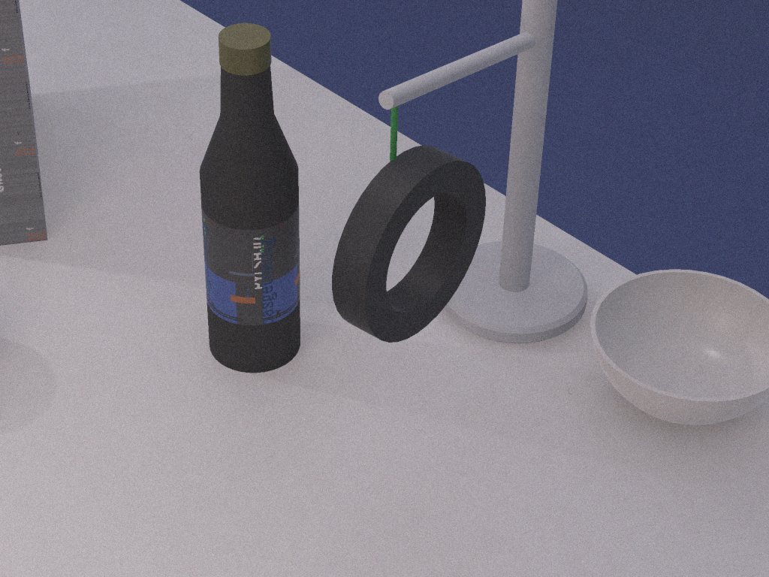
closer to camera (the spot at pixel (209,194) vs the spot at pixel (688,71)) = spot at pixel (209,194)
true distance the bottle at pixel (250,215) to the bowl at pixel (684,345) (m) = 0.305
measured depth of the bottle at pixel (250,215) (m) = 0.995
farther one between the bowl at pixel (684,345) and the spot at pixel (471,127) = spot at pixel (471,127)
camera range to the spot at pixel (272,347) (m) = 1.064
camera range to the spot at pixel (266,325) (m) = 1.051
